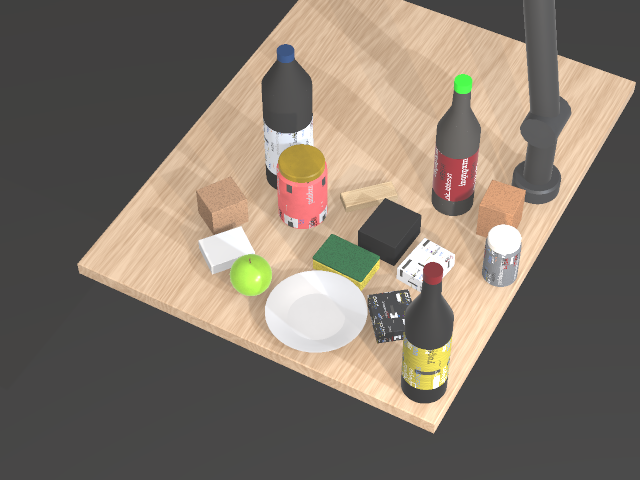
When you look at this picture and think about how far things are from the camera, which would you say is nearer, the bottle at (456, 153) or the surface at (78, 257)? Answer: the bottle at (456, 153)
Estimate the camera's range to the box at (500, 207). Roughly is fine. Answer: ~254 cm
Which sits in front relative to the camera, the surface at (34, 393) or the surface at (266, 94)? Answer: the surface at (266, 94)
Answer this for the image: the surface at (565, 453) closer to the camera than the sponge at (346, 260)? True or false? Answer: false
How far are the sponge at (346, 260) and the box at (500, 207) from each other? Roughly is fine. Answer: ~28 cm
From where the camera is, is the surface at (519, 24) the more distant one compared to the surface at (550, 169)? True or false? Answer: true
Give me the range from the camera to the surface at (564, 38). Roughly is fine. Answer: ~425 cm
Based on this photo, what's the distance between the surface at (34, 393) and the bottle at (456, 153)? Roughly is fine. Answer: ~142 cm
